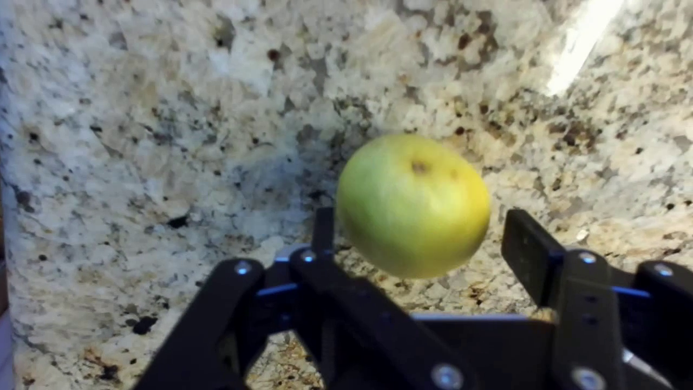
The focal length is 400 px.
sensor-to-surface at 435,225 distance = 14 cm.
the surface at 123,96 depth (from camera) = 17 cm.
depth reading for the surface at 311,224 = 21 cm.
